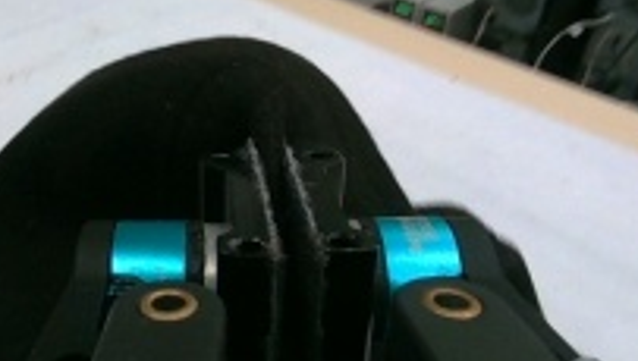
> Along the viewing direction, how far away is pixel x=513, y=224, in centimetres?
It's roughly 35.1 cm from the lens.
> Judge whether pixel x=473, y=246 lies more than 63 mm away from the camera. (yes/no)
yes
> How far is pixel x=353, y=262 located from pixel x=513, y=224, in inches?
It's about 11.1 in.
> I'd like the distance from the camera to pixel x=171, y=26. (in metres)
I'd estimate 0.504 m.
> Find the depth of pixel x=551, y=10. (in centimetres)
It's roughly 158.6 cm from the lens.
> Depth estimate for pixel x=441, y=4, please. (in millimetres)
1834 mm or so.
